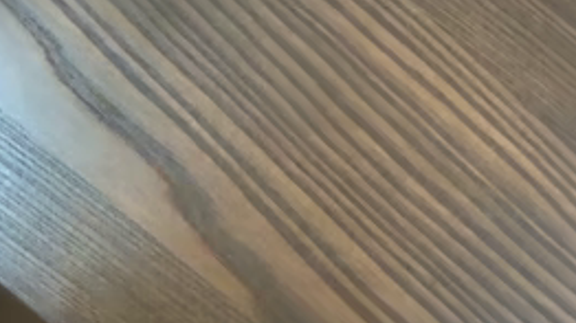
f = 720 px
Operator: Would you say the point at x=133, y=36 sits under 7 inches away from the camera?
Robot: No.
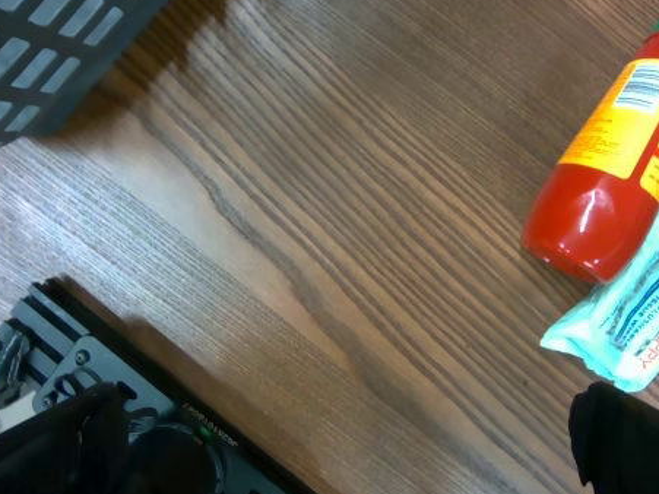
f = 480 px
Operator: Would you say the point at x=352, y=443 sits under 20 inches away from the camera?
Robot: Yes.
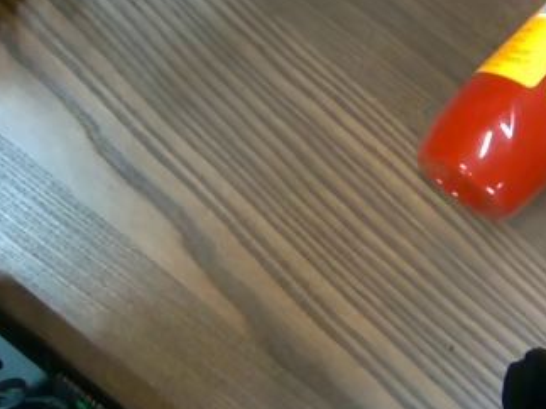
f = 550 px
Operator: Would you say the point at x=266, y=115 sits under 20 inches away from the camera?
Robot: Yes.
